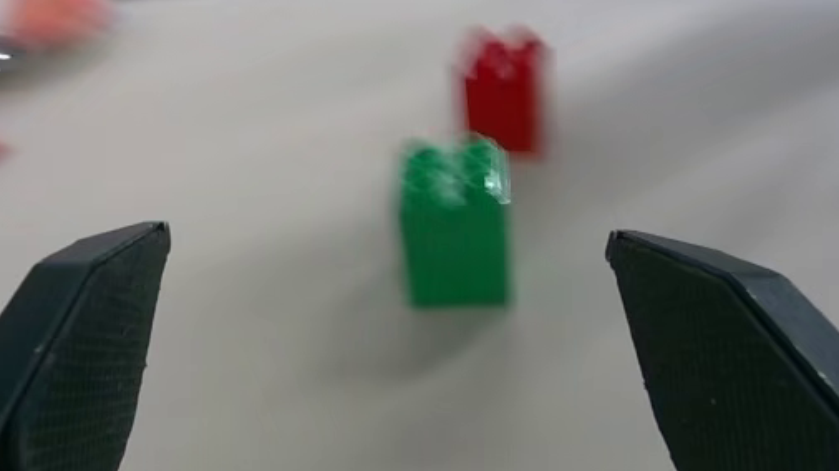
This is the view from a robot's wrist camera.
Input: For moving the green cube at pixel (x=453, y=189) to the red cube at pixel (x=501, y=68), state the direction in the image: up or down.
Output: up
Input: In the robot's view, is the green cube at pixel (x=453, y=189) wider than 6 cm?
Output: No.
Input: Is the red cube at pixel (x=501, y=68) too big across to fit between gripper fingers set to 2 cm?
Output: Yes.
